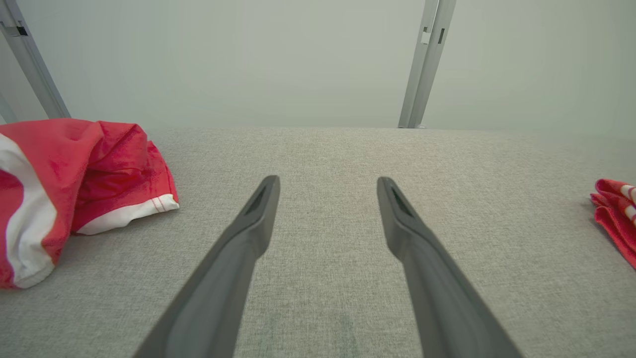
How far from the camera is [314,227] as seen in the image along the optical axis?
22.0cm

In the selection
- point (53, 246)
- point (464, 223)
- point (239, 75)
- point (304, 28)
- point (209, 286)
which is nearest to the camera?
point (209, 286)

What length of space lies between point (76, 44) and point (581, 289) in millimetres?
990

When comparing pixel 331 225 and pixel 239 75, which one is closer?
pixel 331 225

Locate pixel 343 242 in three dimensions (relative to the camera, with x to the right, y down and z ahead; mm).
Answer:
(21, 61, 207)

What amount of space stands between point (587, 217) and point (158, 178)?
458mm

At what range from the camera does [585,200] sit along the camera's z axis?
262 millimetres

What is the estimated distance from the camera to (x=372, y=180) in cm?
27.7

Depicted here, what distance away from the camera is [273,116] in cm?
70.2

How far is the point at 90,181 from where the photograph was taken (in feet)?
0.726

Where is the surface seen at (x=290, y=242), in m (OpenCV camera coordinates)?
(-0.023, 0.061, 0.206)

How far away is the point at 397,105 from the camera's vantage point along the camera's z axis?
69.3 centimetres

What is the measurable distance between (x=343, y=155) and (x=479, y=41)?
570mm

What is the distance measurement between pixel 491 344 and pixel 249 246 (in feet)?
0.216

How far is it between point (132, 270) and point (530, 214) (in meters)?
0.367

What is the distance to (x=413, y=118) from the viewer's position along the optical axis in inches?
28.69

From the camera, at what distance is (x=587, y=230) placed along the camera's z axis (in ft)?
0.734

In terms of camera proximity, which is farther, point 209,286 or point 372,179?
point 372,179

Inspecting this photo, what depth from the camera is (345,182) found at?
272mm

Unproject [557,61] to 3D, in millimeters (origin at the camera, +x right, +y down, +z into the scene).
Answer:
(651, -299, 628)

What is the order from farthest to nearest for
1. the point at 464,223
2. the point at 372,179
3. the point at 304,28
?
the point at 304,28, the point at 372,179, the point at 464,223

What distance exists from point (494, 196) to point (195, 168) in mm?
342

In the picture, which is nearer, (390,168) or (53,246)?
(53,246)
